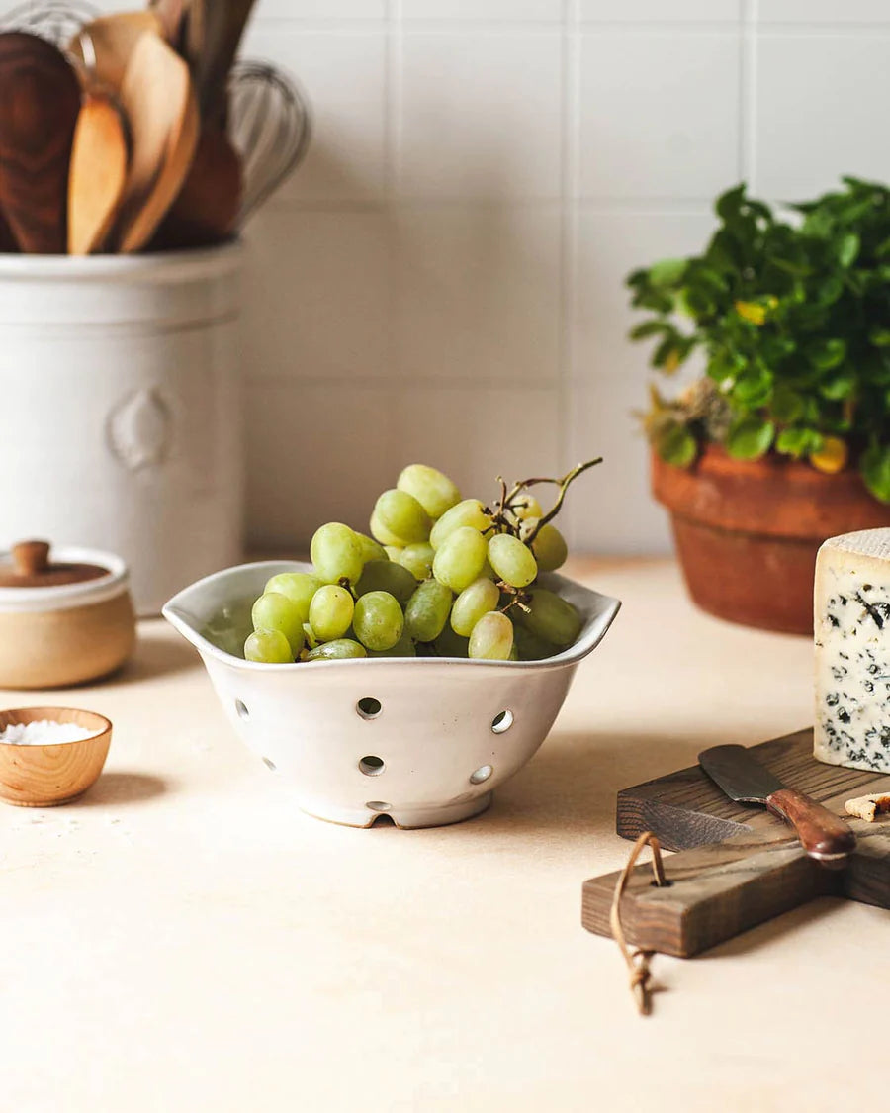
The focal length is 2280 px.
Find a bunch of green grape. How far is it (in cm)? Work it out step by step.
Location: (424, 581)
Edge pixels: (254, 614), (564, 554)
Size in pixels = √((564 - 254)² + (614 - 554)²) = 316 px
True size ≈ 12.7 cm
Depth = focal length × true size / size in pixels = 2280 × 12.7 / 316 = 91.6 cm
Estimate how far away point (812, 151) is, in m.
1.350
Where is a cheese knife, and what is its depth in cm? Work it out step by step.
Location: (780, 802)
Edge pixels: (703, 750), (848, 853)
Size in pixels = √((848 - 703)² + (853 - 750)²) = 178 px
True size ≈ 7.0 cm
Depth = focal length × true size / size in pixels = 2280 × 7.0 / 178 = 89.7 cm
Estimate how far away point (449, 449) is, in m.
1.404
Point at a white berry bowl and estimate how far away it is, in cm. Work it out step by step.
Location: (388, 711)
Edge pixels: (217, 692), (548, 728)
Size in pixels = √((548 - 217)² + (728 - 692)²) = 333 px
True size ≈ 13.0 cm
Depth = focal length × true size / size in pixels = 2280 × 13.0 / 333 = 89.0 cm
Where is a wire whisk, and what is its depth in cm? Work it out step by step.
Location: (266, 130)
Edge pixels: (242, 224), (265, 62)
Size in pixels = √((265 - 242)² + (224 - 62)²) = 164 px
True size ≈ 9.8 cm
Depth = focal length × true size / size in pixels = 2280 × 9.8 / 164 = 136.2 cm
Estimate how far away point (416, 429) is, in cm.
140.3
